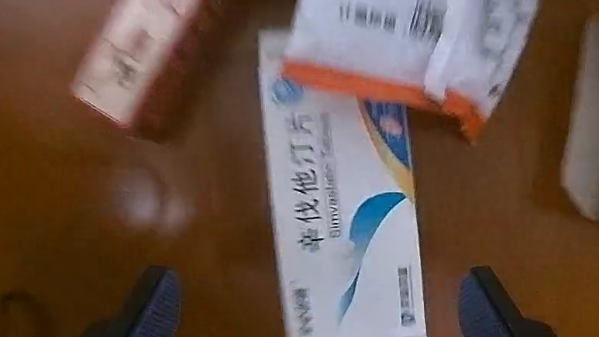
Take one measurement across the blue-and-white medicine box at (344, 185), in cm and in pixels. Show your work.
Physical size ≈ 5.1 cm
Endpoints: (268, 193), (413, 179)
Size in pixels = √((413 − 268)² + (193 − 179)²) = 146 px
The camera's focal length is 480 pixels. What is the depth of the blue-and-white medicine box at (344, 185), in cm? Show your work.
Distance from the camera = focal length × physical size / size in pixels = 480 × 5.1 / 146 = 16.8 cm
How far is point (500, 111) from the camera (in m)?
0.166
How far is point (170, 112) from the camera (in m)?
0.167
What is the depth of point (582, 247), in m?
0.161
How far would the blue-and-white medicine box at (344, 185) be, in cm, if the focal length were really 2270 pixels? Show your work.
Distance from the camera = focal length × physical size / size in pixels = 2270 × 5.1 / 146 = 79.3 cm
